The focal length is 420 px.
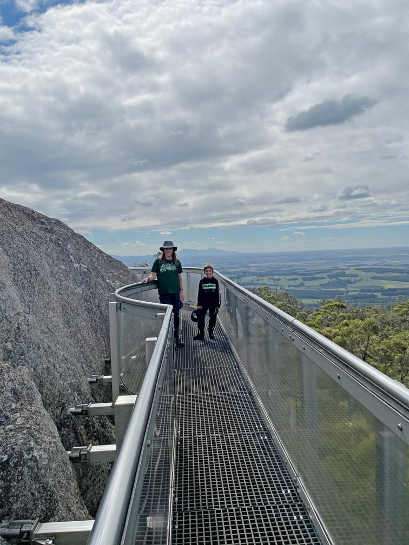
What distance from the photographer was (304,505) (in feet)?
11.7

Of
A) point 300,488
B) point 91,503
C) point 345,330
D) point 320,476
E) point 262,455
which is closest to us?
point 320,476

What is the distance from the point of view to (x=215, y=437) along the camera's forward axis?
495cm

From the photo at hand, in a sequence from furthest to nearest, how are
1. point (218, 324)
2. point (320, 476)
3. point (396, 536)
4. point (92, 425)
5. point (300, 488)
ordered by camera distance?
point (218, 324) > point (92, 425) > point (300, 488) > point (320, 476) > point (396, 536)

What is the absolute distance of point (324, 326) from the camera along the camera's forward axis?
4694 centimetres

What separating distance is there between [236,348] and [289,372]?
14.6 feet

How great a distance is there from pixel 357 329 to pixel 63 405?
110 ft

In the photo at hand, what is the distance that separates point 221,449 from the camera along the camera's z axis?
468 cm

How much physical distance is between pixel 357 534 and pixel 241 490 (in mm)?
1606

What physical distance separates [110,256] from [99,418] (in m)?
8.61

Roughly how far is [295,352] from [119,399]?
6.34 ft

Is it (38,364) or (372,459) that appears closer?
(372,459)

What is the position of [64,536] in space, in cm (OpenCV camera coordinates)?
(-127, 238, 380)

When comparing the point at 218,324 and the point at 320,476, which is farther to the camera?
the point at 218,324

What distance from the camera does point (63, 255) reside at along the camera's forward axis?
12172mm

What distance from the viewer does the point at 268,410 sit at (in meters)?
5.06

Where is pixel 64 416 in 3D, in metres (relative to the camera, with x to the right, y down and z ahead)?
(-2.37, 2.43, 7.10)

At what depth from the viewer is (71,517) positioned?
485 centimetres

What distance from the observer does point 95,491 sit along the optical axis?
6.71m

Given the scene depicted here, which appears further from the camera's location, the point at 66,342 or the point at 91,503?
the point at 66,342

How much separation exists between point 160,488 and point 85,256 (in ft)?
38.7

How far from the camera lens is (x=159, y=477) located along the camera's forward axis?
2334 millimetres

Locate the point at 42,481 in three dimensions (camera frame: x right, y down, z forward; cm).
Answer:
(-183, 236, 475)
